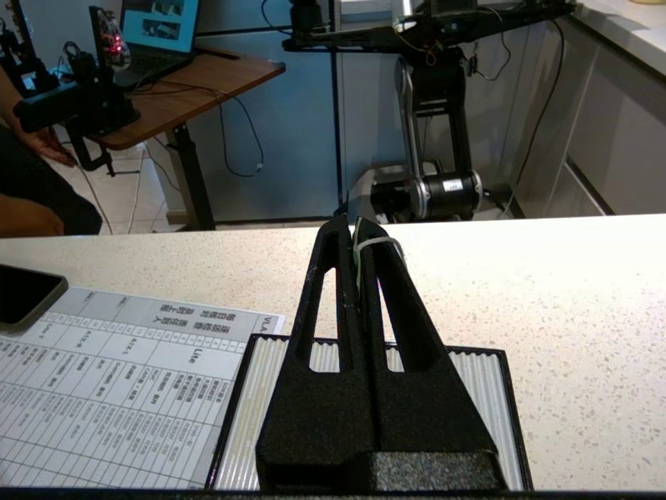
The range from the camera to the printed sheet @ (97, 389) is 40 cm.
The real-world distance between the printed sheet @ (97, 389) and the surface at (462, 161) is approximately 120 cm.
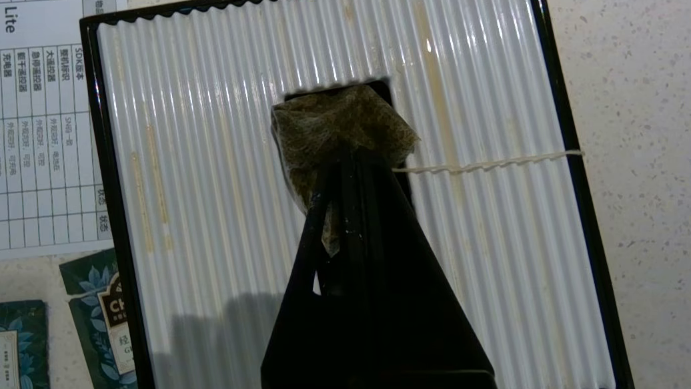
The range from the camera to the wet brownish tea bag @ (342, 128) is 12 cm.
The real-world distance between the black cube box @ (209, 205) and the wet brownish tea bag @ (342, 128) is approximately 4 cm.
